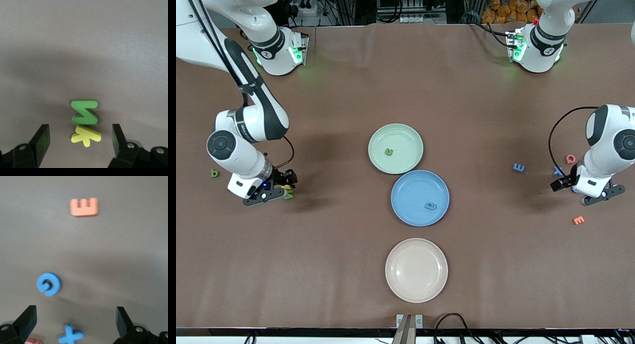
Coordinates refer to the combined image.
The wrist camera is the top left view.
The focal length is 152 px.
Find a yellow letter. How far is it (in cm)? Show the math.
Pixel: (86, 135)
Opposite edges: (74, 133), (99, 141)
Span in the image = √((99 - 74)² + (141 - 133)²) = 26 px
Physical span ≈ 3.2 cm
Depth = focal length × physical span / span in the image = 152 × 3.2 / 26 = 18.7 cm
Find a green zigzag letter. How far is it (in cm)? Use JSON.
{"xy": [85, 111], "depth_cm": 18.3}
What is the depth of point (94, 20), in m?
0.18
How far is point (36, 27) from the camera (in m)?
0.18
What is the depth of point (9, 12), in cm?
17.9
